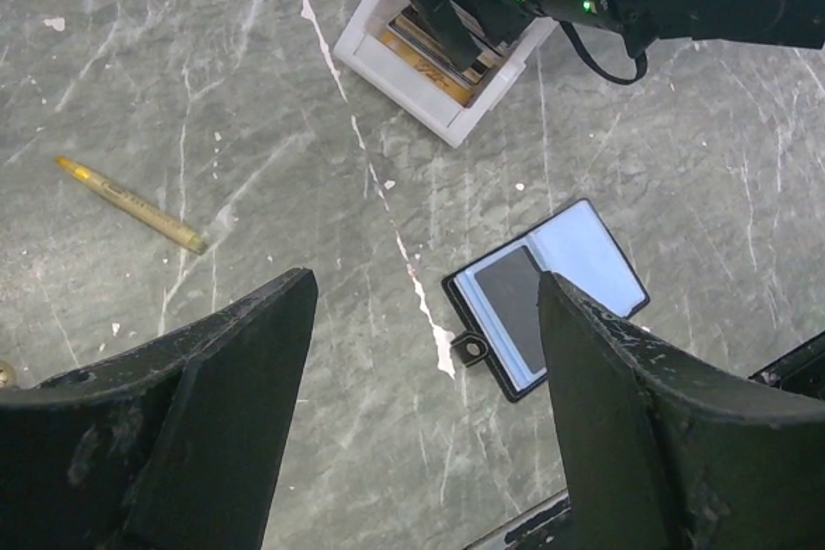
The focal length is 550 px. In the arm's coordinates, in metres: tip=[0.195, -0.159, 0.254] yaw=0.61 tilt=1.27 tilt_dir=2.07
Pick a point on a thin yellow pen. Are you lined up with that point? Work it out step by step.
Thin yellow pen: pixel (104, 185)
Going straight down, the gripper lands at: (327, 372)
Offset right in the image ~ -0.154 m
Offset up in the image ~ 0.109 m
Image right, in the arm's axes = (cos(yaw), sin(yaw)) = (cos(0.61), sin(0.61)) = (0.820, 0.573)
Image up, in the arm's axes = (-sin(yaw), cos(yaw)) = (-0.573, 0.820)
Move = offset right * image right + offset up * image up = -0.154 * (0.820, 0.573) + 0.109 * (-0.573, 0.820) = (-0.189, 0.001) m
Goal = tip + move = (0.195, -0.159) + (-0.189, 0.001) = (0.006, -0.158) m
Distance to move = sqrt((-0.189)**2 + 0.001**2) = 0.189 m
Lined up (within 0.02 m)? 0.189 >= 0.02, so no
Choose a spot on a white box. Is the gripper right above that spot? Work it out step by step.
White box: pixel (359, 48)
Going straight down, the gripper lands at: (327, 372)
Offset right in the image ~ -0.003 m
Offset up in the image ~ 0.231 m
Image right, in the arm's axes = (cos(yaw), sin(yaw)) = (cos(0.61), sin(0.61)) = (0.820, 0.573)
Image up, in the arm's axes = (-sin(yaw), cos(yaw)) = (-0.573, 0.820)
Move = offset right * image right + offset up * image up = -0.003 * (0.820, 0.573) + 0.231 * (-0.573, 0.820) = (-0.135, 0.188) m
Goal = tip + move = (0.195, -0.159) + (-0.135, 0.188) = (0.060, 0.029) m
Distance to move = sqrt((-0.135)**2 + 0.188**2) = 0.231 m
Lined up (within 0.02 m)? 0.231 >= 0.02, so no
